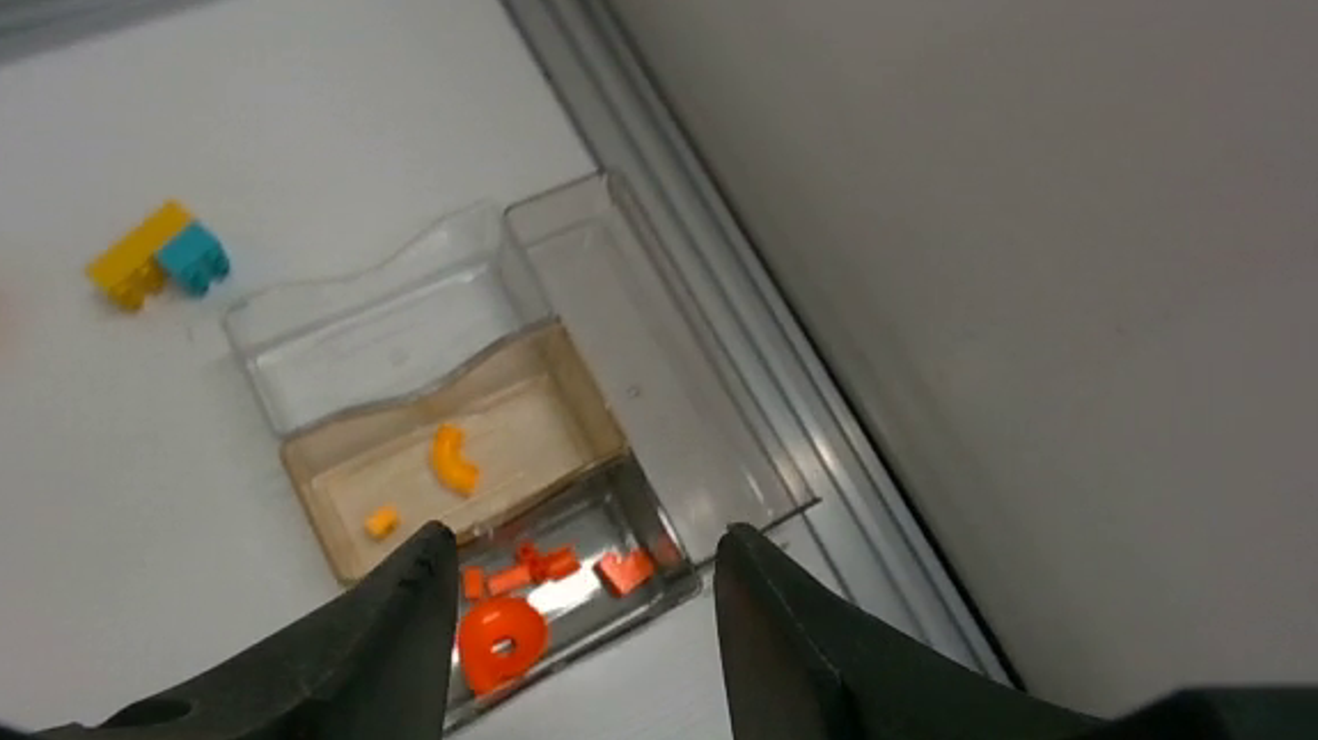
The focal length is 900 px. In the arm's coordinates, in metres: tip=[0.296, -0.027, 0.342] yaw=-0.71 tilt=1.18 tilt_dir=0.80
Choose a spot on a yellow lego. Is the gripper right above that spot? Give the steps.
Yellow lego: pixel (129, 271)
Going straight down, the gripper lands at: (503, 661)
Gap right in the picture ~ -0.209 m
Gap up in the picture ~ 0.204 m
Picture right, in the arm's axes = (cos(yaw), sin(yaw)) = (cos(-0.71), sin(-0.71)) = (0.758, -0.652)
Picture up, in the arm's axes = (-sin(yaw), cos(yaw)) = (0.652, 0.758)
Move = gap right * picture right + gap up * picture up = -0.209 * (0.758, -0.652) + 0.204 * (0.652, 0.758) = (-0.025, 0.291) m
New position = tip + move = (0.296, -0.027) + (-0.025, 0.291) = (0.271, 0.264) m
Length of the move = sqrt((-0.025)**2 + 0.291**2) = 0.292 m
Lined up (within 0.02 m)? 0.292 >= 0.02, so no
